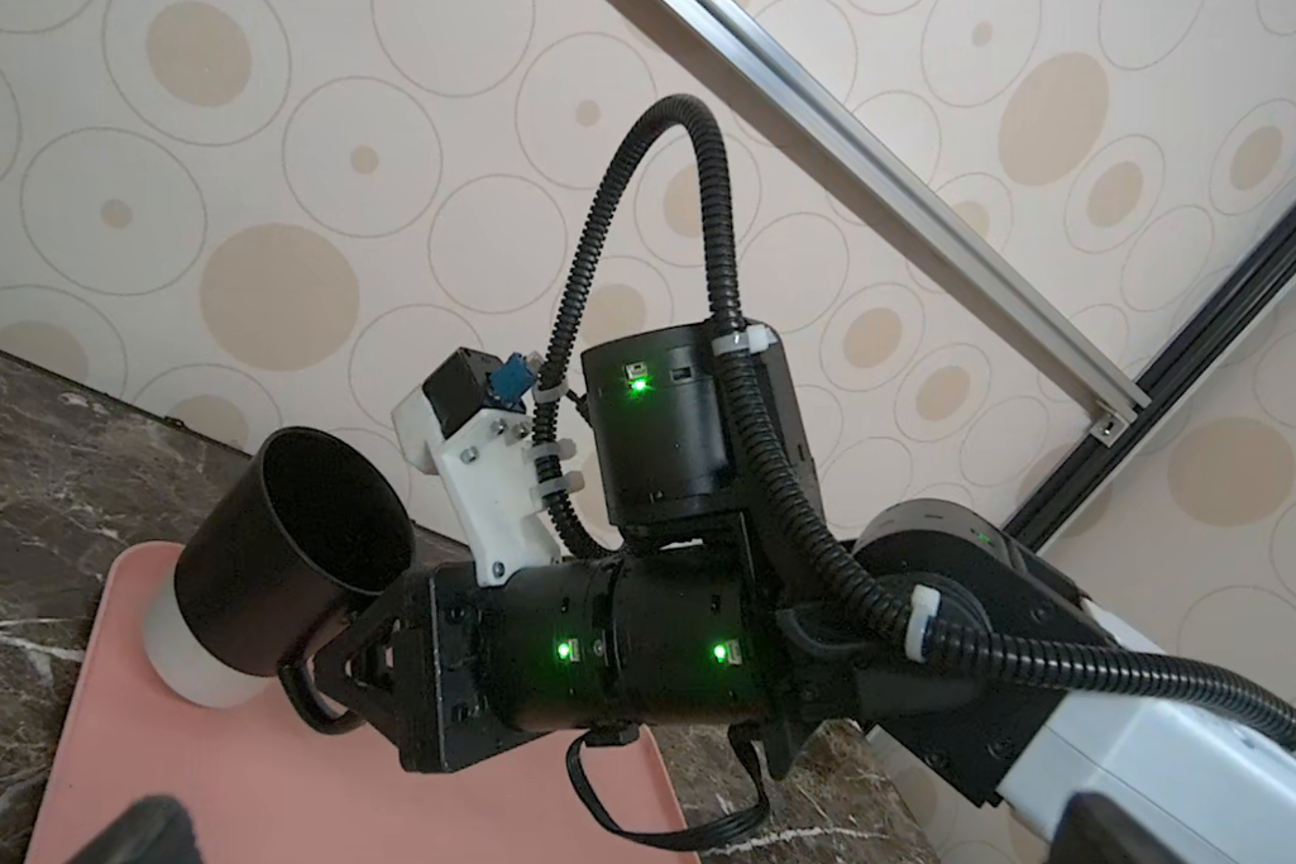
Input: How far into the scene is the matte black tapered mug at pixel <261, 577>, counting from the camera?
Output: 36.4 centimetres
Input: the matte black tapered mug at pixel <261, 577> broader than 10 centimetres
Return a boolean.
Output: false
